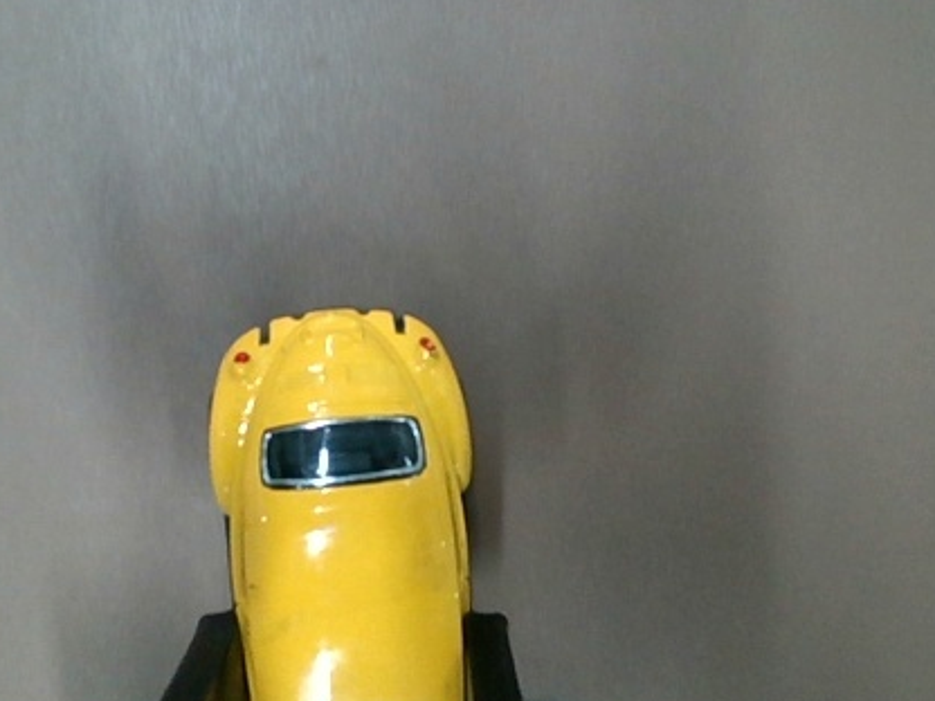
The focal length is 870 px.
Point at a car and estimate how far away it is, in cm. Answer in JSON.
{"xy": [340, 441], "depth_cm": 14.8}
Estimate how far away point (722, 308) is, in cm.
17.5
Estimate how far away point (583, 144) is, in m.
0.169
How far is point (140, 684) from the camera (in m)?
0.178
